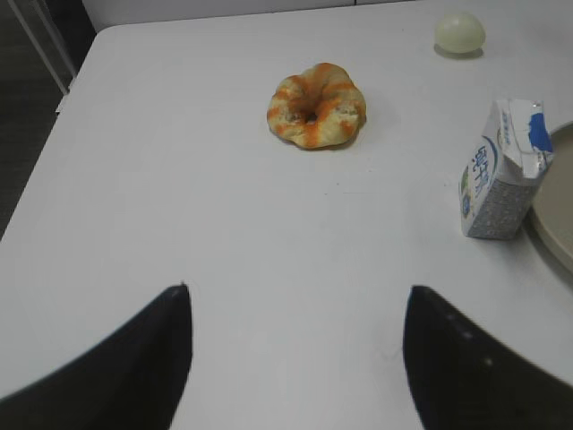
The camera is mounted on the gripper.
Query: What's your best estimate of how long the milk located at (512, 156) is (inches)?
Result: About 4.5 inches, I think.
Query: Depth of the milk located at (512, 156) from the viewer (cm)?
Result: 29.2 centimeters, roughly.
